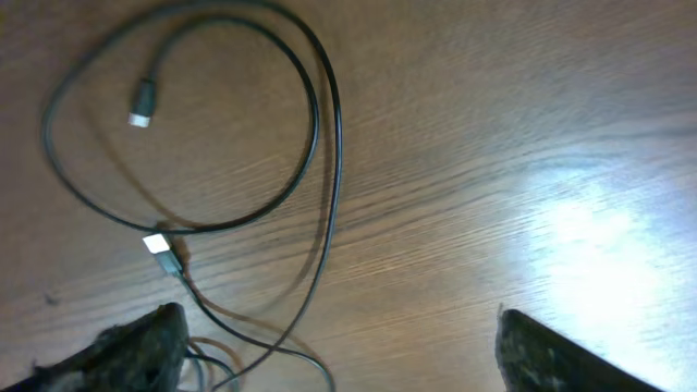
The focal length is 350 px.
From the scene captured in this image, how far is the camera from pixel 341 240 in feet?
0.751

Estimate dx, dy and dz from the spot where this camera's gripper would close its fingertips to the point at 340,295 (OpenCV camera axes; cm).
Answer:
(-0.3, 3.5, 15.2)

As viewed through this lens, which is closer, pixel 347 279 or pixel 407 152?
pixel 407 152

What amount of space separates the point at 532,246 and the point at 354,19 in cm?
17.0

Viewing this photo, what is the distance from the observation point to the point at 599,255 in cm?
21.8

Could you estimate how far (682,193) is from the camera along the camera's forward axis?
7.83 inches

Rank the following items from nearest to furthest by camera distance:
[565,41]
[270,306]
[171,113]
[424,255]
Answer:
[565,41], [171,113], [424,255], [270,306]

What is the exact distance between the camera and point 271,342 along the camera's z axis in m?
0.269

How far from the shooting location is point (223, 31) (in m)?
0.185

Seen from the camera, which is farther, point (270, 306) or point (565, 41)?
point (270, 306)

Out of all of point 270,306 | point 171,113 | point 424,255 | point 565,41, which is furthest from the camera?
point 270,306

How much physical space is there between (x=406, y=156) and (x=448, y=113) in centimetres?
3.2

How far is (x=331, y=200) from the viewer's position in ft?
0.714

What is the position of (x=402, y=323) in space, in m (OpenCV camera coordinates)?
(0.041, 0.092, 0.252)

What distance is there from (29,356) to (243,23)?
0.333 metres

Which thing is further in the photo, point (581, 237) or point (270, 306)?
point (270, 306)

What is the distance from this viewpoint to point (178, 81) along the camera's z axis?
0.646ft

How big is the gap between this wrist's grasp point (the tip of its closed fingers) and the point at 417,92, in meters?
0.136

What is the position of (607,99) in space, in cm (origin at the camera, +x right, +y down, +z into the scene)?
(13.7, -5.0, 18.3)

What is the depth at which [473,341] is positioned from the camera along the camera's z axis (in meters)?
0.253

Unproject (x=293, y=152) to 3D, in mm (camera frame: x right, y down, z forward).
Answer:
(-31, -25, 208)

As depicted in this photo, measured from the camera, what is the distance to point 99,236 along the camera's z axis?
0.243 meters

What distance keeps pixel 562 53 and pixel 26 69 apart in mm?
293

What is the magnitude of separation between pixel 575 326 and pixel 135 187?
1.014ft

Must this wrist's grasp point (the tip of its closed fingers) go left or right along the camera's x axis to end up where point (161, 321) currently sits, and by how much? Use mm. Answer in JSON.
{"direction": "left", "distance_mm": 43}

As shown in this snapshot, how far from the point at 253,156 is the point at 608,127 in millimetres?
198

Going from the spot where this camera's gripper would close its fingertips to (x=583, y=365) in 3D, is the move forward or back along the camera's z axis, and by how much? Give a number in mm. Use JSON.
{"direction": "back", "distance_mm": 31}
